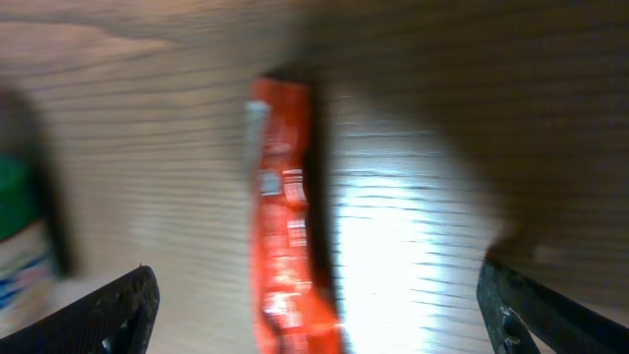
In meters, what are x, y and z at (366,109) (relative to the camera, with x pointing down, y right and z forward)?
(-0.019, 0.016, 0.094)

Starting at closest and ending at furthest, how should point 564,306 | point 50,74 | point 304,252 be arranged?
point 564,306 → point 304,252 → point 50,74

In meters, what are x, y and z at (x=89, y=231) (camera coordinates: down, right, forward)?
(0.030, -0.118, 0.168)

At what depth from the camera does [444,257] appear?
100mm

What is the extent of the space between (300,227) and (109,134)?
0.100 m

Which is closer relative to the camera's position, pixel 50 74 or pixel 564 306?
pixel 564 306

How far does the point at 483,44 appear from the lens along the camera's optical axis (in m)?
0.079

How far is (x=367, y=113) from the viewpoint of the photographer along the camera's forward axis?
0.094m

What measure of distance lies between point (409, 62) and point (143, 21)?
0.304 ft

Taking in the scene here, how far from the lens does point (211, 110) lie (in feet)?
0.374

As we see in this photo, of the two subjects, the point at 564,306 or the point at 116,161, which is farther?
the point at 116,161

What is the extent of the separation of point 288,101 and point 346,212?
4.3 centimetres

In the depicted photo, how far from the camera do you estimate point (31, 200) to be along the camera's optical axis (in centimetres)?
16.2

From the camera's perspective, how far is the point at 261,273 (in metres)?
0.105

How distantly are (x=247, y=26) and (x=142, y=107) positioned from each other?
5.8cm

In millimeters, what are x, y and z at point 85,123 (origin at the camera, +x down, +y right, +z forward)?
(-23, -100, 141)

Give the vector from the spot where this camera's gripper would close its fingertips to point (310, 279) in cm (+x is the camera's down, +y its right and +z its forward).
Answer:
(-0.1, 0.0, 0.9)

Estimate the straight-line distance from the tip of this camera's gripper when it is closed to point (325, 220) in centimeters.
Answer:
2.6

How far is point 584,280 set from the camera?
0.088m

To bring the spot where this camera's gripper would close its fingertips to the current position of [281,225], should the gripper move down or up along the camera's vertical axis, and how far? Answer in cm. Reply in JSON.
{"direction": "up", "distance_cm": 2.0}

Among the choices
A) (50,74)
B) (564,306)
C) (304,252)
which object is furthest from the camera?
(50,74)

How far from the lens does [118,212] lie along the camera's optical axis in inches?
6.05

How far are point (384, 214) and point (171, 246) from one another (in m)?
0.101

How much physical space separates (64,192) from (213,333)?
0.107 m

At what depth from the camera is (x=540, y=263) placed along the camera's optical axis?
0.091m

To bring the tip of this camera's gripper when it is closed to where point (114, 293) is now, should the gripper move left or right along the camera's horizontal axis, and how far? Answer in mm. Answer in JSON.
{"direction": "left", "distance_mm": 48}
